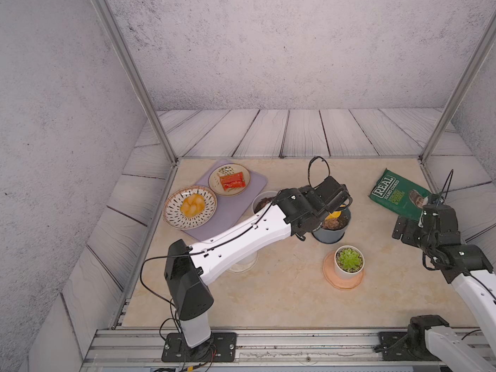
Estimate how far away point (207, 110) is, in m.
1.08
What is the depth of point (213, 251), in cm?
45.1
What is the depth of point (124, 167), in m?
0.91
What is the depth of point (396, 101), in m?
1.05
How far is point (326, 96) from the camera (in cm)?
103.6
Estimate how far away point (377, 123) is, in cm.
112.7
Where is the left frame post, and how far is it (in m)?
(164, 139), 1.164 m
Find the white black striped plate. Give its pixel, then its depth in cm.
(174, 216), 102.0 cm
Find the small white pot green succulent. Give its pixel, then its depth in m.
(349, 259), 0.799 m
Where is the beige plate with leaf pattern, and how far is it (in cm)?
(216, 187), 111.7 cm
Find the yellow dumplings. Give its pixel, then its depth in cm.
(192, 205), 102.1 cm
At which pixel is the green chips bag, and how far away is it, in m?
(401, 196), 1.051 m
